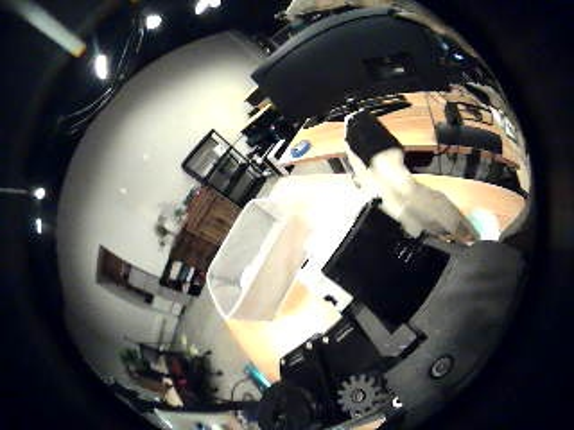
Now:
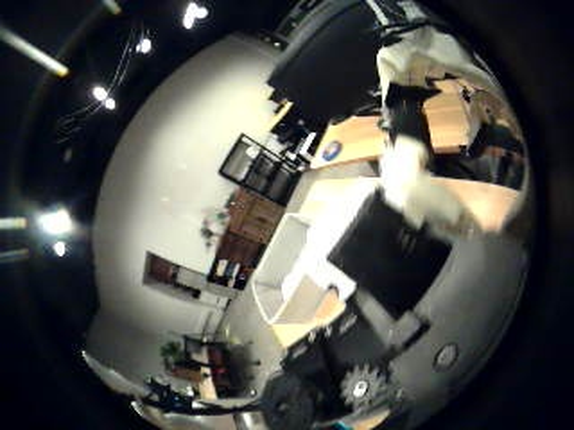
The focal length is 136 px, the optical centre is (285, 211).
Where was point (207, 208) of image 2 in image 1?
[164, 204]
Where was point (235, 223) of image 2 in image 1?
[193, 222]
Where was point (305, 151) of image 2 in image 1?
[273, 156]
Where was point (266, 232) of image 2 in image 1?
[223, 234]
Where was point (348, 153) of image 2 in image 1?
[316, 150]
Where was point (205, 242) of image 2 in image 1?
[159, 241]
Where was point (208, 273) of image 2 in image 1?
[161, 275]
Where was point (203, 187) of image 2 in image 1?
[163, 180]
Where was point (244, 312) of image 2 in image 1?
[201, 320]
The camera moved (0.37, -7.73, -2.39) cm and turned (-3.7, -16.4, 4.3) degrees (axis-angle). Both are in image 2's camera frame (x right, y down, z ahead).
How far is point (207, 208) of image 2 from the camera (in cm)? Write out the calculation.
Same point in image 1: (164, 204)
Lens distortion: too large to triangulate
Depth ≈ 239.3 cm
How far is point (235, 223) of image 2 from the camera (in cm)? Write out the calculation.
Same point in image 1: (193, 222)
Lens distortion: too large to triangulate
Depth ≈ 230.1 cm
